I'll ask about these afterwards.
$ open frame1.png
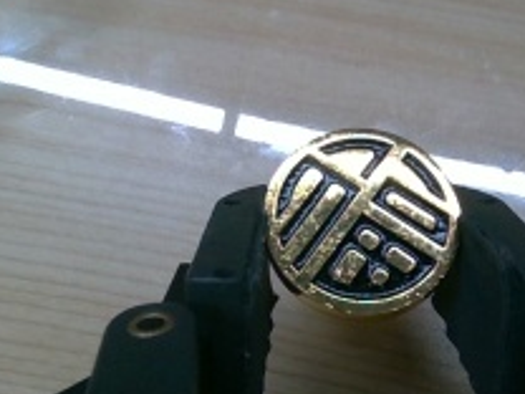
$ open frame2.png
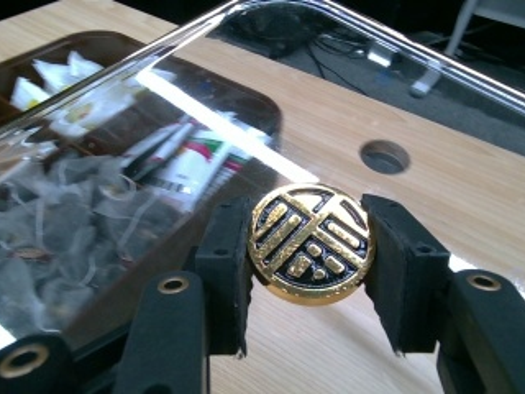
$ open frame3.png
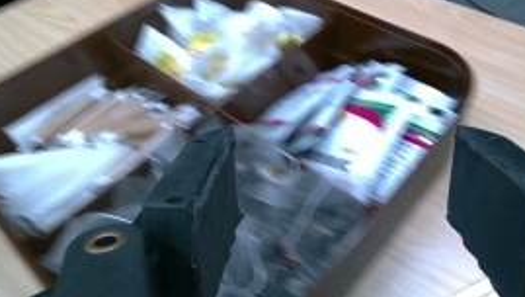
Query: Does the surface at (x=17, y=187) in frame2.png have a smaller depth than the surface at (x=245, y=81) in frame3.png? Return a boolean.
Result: true
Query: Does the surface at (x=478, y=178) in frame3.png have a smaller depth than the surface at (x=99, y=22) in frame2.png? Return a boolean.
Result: true
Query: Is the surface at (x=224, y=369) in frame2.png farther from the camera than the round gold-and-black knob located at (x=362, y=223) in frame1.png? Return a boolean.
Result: true
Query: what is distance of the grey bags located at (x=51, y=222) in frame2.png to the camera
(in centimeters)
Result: 22.3 cm
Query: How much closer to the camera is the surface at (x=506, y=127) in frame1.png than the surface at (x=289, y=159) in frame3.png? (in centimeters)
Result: 9.5 cm
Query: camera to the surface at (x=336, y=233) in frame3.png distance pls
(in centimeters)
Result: 20.8 cm
